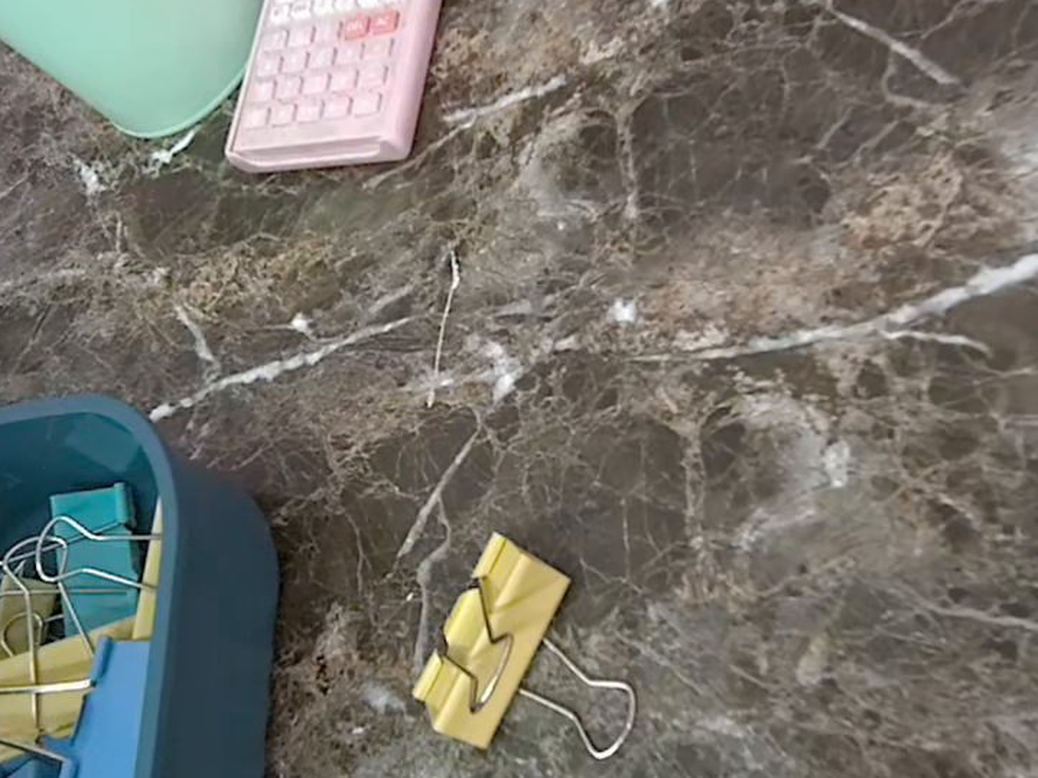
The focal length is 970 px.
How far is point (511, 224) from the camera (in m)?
0.33
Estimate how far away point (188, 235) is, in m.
0.40
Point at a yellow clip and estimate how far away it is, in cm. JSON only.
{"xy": [500, 619], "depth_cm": 26.3}
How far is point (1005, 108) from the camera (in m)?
0.26
